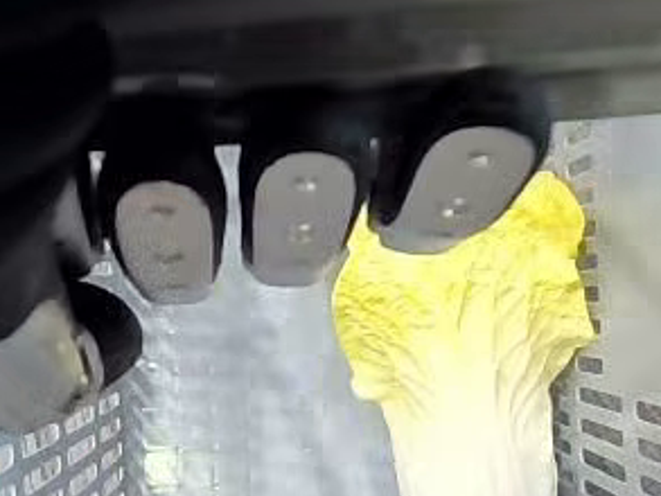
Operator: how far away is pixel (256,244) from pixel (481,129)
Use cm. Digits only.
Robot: 3.4
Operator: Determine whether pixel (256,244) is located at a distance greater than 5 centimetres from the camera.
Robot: yes
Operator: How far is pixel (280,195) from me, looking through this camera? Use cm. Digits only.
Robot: 9.3
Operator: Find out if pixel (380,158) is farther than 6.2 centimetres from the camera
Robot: yes
